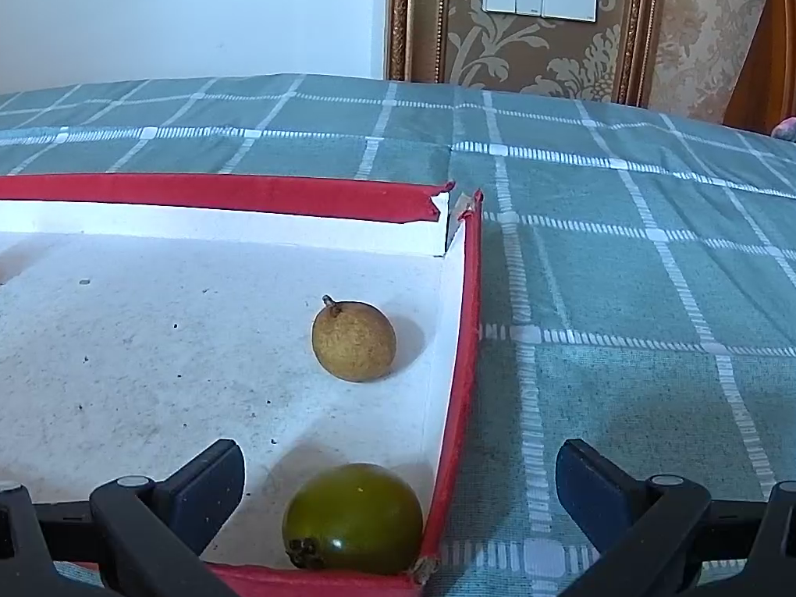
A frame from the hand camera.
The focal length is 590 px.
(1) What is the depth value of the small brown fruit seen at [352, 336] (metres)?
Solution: Somewhere near 0.193m.
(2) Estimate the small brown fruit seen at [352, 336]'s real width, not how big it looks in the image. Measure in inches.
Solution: Somewhere near 1.1in.
